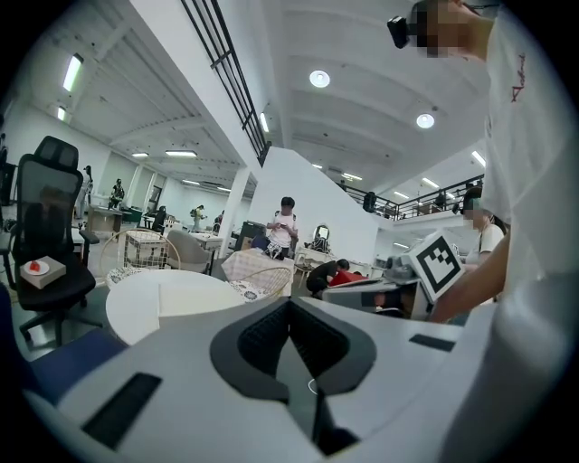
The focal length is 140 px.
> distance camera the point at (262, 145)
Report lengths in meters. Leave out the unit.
4.03
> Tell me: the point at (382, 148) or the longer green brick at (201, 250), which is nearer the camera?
not in the image
